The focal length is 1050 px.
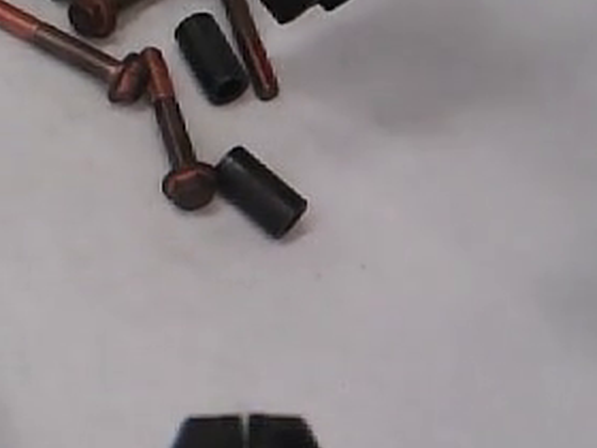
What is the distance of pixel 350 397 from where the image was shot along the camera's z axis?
0.363 metres

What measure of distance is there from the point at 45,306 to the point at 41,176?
0.173 ft

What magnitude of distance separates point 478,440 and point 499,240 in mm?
90

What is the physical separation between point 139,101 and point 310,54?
0.084m

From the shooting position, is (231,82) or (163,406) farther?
(231,82)

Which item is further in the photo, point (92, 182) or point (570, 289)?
point (570, 289)

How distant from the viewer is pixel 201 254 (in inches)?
14.77

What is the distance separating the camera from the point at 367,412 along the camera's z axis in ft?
1.186

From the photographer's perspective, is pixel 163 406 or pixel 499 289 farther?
pixel 499 289

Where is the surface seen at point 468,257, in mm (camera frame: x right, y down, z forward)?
(66, 13, 415)

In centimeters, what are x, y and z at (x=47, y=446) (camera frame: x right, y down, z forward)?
(-7.6, 6.8, 31.8)

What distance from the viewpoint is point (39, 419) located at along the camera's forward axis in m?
0.322

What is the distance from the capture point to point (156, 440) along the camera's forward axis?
0.331 m

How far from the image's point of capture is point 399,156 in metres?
0.432

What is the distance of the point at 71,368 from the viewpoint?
0.335 m

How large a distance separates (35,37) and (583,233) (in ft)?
0.769

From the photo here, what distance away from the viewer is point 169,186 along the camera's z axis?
0.374 meters

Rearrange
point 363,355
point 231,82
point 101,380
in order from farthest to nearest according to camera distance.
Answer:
point 231,82 → point 363,355 → point 101,380

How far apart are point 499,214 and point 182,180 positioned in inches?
5.42

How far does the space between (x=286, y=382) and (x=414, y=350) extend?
5.2cm

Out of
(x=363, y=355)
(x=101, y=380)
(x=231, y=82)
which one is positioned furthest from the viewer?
(x=231, y=82)

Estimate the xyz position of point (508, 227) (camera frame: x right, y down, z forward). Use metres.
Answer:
(0.084, 0.001, 0.430)

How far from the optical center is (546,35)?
508 millimetres
